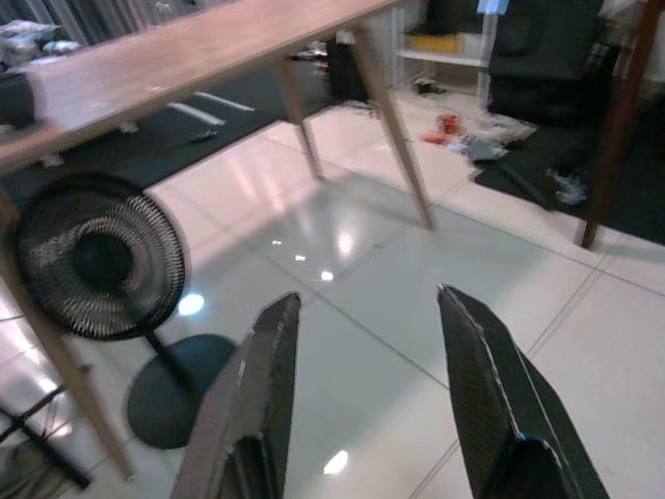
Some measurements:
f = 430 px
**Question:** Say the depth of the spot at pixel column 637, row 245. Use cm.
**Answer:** Close to 114.2 centimetres.

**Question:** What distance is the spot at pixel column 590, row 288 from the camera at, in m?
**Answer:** Depth: 1.058 metres.

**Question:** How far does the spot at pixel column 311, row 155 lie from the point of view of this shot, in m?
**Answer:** About 1.604 metres.

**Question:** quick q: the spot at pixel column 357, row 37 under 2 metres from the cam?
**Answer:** Yes

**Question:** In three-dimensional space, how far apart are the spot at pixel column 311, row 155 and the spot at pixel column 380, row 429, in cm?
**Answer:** That's roughly 104.8 centimetres.

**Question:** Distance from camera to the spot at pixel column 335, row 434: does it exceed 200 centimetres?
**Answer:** No

